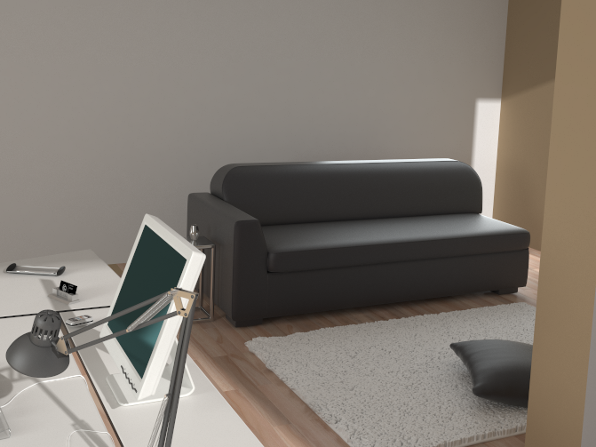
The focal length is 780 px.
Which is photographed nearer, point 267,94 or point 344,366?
point 344,366

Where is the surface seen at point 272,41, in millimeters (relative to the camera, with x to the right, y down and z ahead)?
(-203, -1426, 6038)

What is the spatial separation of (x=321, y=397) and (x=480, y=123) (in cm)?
406

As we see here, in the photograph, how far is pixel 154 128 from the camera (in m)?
5.80

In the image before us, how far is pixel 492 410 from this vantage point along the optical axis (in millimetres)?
3643

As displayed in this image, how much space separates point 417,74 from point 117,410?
16.9 ft

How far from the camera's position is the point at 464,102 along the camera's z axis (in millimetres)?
6932

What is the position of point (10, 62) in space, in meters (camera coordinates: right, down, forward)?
(-1.95, -1.09, 5.28)

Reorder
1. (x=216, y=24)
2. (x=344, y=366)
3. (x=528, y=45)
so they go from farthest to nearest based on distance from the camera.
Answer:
(x=528, y=45), (x=216, y=24), (x=344, y=366)

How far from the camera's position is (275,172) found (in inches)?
208

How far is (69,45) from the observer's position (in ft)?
17.8

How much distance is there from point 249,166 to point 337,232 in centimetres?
76

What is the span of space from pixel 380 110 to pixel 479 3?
1.36 metres

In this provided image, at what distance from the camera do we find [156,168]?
5.87m

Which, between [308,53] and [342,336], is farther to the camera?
[308,53]

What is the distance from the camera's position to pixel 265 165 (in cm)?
532

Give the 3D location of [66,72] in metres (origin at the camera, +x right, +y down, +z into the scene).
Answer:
(-1.62, -1.06, 5.45)

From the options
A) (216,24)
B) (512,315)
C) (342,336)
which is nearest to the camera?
(342,336)

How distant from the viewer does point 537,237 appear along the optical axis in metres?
6.80

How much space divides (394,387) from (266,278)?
1116 millimetres

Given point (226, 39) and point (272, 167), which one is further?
point (226, 39)

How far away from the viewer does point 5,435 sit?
190cm

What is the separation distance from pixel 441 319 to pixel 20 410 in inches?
127
